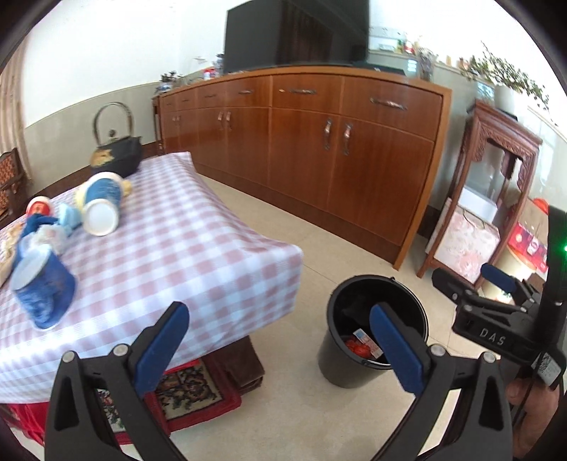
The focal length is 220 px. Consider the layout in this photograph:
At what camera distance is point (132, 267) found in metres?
0.184

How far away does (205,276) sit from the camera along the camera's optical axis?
0.184 metres

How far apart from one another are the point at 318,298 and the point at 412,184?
1.774ft

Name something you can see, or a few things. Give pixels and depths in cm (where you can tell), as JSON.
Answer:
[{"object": "red-labelled cup", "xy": [39, 206]}, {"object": "black kettle", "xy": [115, 156], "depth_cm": 34.6}, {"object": "tipped blue paper cup", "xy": [44, 285]}, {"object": "checked-cloth table", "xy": [198, 255], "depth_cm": 20.1}]

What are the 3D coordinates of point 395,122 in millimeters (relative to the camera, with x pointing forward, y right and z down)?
(596, 418, -420)

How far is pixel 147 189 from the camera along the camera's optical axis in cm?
33.8

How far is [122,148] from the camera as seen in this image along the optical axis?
1.162ft

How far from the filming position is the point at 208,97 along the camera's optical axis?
3.819 feet

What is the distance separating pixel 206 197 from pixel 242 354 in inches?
11.13

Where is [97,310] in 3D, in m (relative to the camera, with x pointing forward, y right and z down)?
(0.139, -0.163, 0.062)

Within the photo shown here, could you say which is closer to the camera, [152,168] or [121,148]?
[121,148]

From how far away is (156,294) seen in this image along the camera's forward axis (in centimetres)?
16.4

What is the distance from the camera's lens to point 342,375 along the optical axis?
1.360ft

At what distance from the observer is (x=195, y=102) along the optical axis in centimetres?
127.6

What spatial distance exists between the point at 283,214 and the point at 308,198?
0.613 ft

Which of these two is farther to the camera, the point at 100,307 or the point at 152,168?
the point at 152,168

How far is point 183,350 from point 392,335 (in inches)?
8.41

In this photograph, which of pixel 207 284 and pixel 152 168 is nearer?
pixel 207 284
